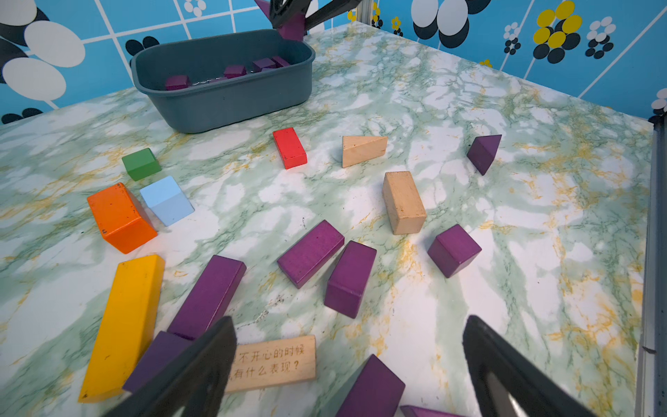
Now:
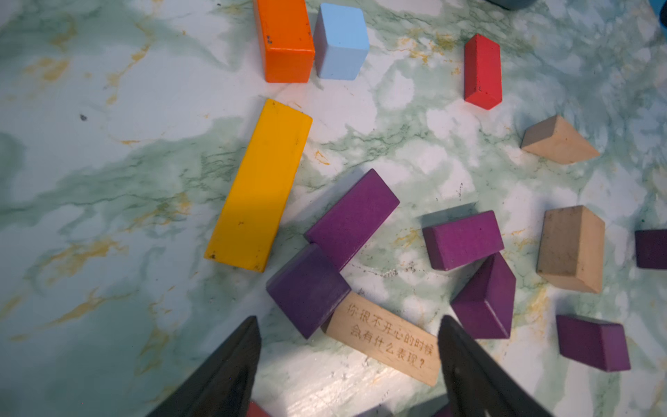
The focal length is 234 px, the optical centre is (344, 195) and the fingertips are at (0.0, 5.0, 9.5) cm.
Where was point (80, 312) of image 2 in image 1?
out of view
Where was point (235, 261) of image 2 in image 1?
[105, 388]
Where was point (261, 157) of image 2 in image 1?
[118, 303]
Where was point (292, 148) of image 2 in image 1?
[143, 282]
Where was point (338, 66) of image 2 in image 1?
[171, 212]
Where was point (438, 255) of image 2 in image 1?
[291, 277]
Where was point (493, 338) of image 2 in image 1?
[375, 306]
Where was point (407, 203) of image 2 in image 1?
[261, 258]
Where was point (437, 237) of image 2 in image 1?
[283, 265]
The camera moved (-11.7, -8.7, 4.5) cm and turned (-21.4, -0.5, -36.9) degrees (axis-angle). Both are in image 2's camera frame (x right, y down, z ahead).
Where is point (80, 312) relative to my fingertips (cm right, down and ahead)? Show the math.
In image 1: out of view, so can't triangulate
Estimated depth ≈ 10.8 cm
Right of the camera ≈ -12.2 cm
Down from the camera ≈ 5.1 cm
Offset = (right, down, depth) - fingertips = (-12.2, 5.1, 10.8) - (0.0, 5.0, 9.5) = (-12.2, 0.1, 1.3) cm
Between the fingers? no
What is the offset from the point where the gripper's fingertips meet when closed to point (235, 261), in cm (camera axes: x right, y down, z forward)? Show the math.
In image 1: (105, 388)
Lens distortion: small
Corrected for the turn = (105, 388) rotated by (21.4, 0.5, 36.9) degrees = (95, 125)
Parallax in x = 95 - 235 = -140 px
Pixels from centre = 95 - 344 = -249 px
Depth = (focal length × move right - pixels from centre × move ahead) / parallax = (234 × (-11.7) - (-249) × 4.5) / (-140) = (-2737.8 - (-1120.5)) / (-140) = -1617.3 / (-140) = 11.6 cm
Right of the camera ≈ -5.4 cm
Down from the camera ≈ 3.1 cm
Offset = (right, down, depth) - fingertips = (-5.4, 3.1, 11.6) - (0.0, 5.0, 9.5) = (-5.4, -1.9, 2.1) cm
Between the fingers? no
